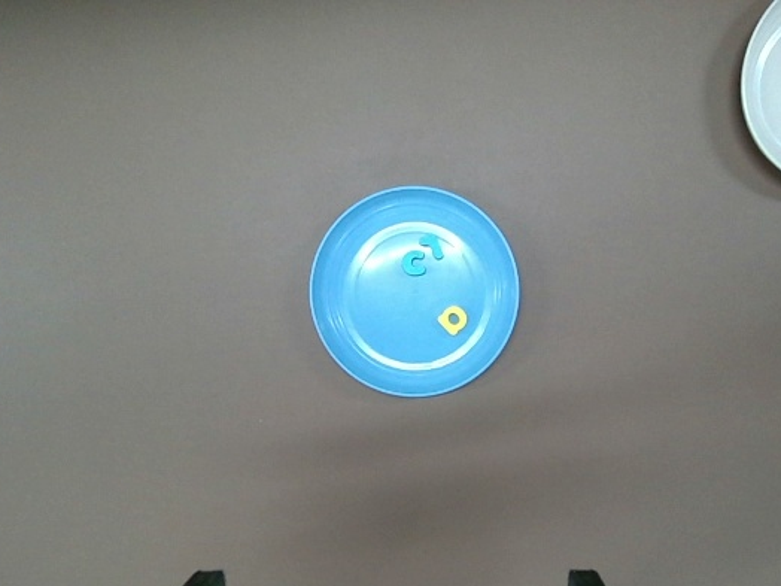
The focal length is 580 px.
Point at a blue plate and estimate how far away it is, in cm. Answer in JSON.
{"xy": [371, 321], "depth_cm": 56.4}
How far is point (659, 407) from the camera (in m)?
0.583
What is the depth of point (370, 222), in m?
0.550
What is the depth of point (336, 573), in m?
0.603
